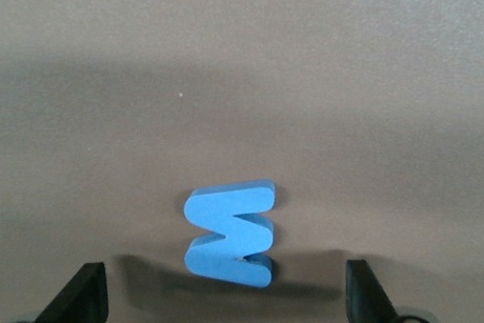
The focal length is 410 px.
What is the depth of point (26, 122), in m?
0.147
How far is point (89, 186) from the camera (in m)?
0.150
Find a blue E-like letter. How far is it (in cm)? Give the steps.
Pixel: (226, 210)
Edge pixels: (229, 185), (229, 281)
Size in pixels = 281 - 185 = 96 px
Real size ≈ 3.5 cm
Distance = focal length × real size / size in pixels = 410 × 3.5 / 96 = 14.9 cm
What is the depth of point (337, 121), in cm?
14.1
